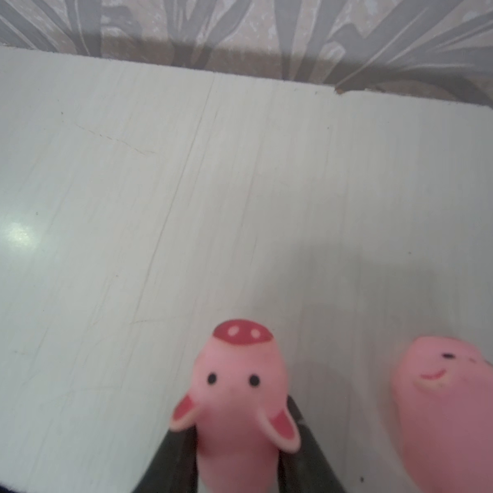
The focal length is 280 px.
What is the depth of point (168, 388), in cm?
10.6
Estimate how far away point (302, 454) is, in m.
0.07
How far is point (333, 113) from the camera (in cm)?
14.7
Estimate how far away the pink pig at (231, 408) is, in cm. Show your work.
True size ≈ 3.2 cm
Edge pixels: (170, 421), (286, 398)
Size in the image = √((286 − 170)² + (421 − 398)²) = 118 px
Distance from the camera = focal length × true size ÷ size in the image = 280 × 3.2 ÷ 118 = 7.6 cm
